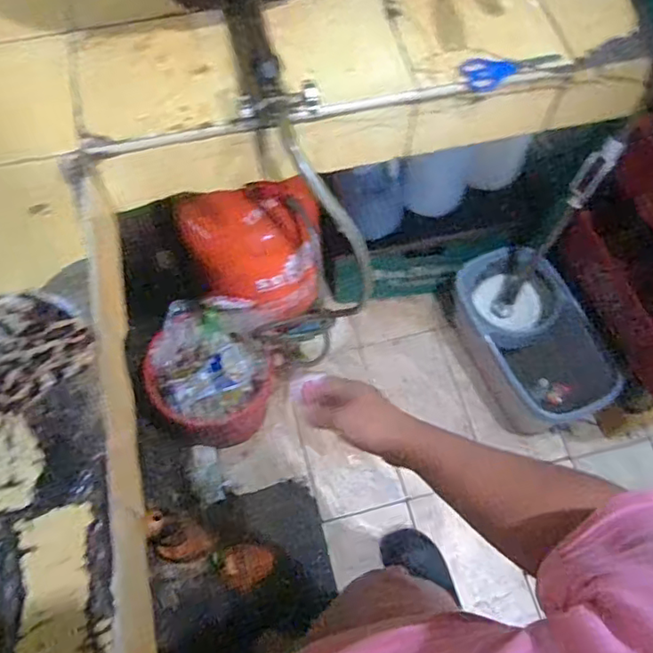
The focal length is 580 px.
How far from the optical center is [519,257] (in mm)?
1296

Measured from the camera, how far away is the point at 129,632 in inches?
18.16

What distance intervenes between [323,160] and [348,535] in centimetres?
80.3

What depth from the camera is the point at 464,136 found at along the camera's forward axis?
0.77 m

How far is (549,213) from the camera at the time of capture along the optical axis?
1230 millimetres

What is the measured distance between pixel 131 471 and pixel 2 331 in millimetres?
177

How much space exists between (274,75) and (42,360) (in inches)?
14.64

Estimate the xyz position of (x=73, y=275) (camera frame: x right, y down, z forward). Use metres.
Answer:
(-0.261, -0.049, 0.610)

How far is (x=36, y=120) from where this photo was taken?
0.69 meters

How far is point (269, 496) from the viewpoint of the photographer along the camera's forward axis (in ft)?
4.15

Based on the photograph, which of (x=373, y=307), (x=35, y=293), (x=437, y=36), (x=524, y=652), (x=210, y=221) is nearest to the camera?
(x=524, y=652)

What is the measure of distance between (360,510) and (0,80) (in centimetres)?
98.5

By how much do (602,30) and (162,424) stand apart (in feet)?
3.50

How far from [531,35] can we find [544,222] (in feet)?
1.80

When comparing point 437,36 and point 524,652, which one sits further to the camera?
point 437,36

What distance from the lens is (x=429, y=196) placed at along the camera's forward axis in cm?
123.0

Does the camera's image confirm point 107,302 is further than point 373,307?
No

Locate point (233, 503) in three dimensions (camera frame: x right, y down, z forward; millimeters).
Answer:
(-203, 393, 1250)

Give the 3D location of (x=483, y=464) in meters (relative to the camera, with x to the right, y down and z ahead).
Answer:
(0.121, 0.108, 0.439)

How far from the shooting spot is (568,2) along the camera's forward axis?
759 millimetres

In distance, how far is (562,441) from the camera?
1292mm

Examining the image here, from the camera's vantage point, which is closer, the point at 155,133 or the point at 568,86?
the point at 155,133

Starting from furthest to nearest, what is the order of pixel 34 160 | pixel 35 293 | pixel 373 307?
pixel 373 307
pixel 34 160
pixel 35 293
